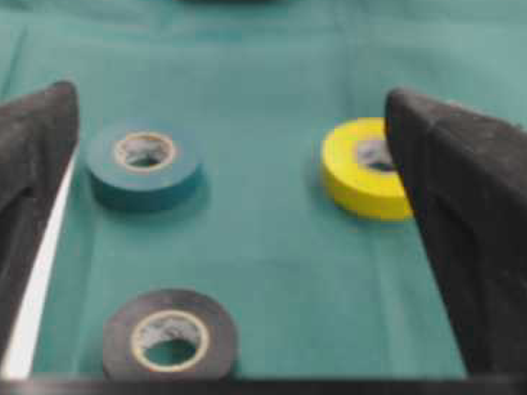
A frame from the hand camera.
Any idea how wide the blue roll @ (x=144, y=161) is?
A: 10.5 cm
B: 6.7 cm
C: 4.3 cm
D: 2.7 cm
B: 6.7 cm
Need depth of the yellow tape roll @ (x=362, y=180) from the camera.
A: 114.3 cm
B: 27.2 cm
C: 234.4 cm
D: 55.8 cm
D: 55.8 cm
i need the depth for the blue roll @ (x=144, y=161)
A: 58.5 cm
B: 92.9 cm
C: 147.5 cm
A: 58.5 cm
